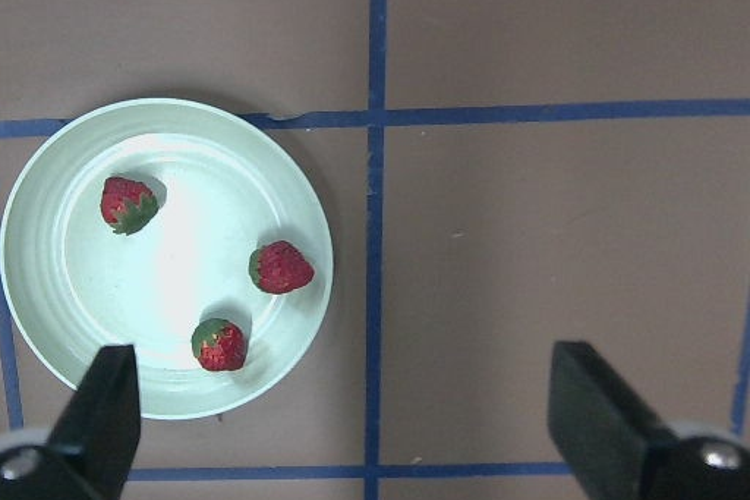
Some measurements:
- Determine whether the strawberry at <129, 203> is narrower than 20 mm. Format: JSON
- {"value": false}
